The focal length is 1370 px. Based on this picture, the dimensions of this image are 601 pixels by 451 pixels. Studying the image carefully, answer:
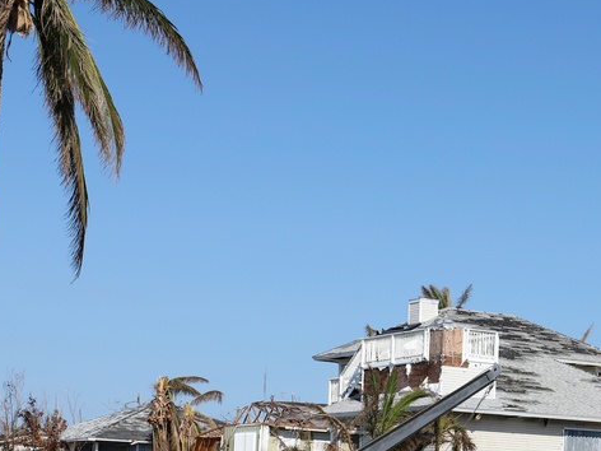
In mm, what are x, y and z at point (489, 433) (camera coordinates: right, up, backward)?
(5765, -6351, -41596)

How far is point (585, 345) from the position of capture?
172 feet

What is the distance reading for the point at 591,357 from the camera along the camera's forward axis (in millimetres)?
51096

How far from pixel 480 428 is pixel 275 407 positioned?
6310 mm

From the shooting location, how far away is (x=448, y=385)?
43.0 metres

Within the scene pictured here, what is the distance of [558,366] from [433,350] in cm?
637

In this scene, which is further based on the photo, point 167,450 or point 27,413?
point 167,450

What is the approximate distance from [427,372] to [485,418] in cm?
322

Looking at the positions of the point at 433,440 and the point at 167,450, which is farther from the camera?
the point at 167,450

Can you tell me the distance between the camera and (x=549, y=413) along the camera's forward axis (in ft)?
138

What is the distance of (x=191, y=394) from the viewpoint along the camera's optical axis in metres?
60.6

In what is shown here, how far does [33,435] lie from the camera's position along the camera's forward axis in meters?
28.2

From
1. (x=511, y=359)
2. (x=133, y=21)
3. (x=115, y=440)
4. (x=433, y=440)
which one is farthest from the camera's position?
(x=115, y=440)

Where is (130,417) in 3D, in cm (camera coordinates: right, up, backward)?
(-737, -833, -6015)

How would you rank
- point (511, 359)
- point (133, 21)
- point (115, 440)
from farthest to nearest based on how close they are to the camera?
point (115, 440)
point (511, 359)
point (133, 21)

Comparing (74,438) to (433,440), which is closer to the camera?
(433,440)

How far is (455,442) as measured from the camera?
3994cm

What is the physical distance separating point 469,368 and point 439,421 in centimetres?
470

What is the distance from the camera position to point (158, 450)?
165ft

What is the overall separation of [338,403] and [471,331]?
5621 mm

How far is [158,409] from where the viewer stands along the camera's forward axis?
51.3 m

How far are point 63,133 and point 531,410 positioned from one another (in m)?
22.5

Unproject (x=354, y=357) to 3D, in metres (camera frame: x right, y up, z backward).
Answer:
(1.92, -4.67, -48.60)
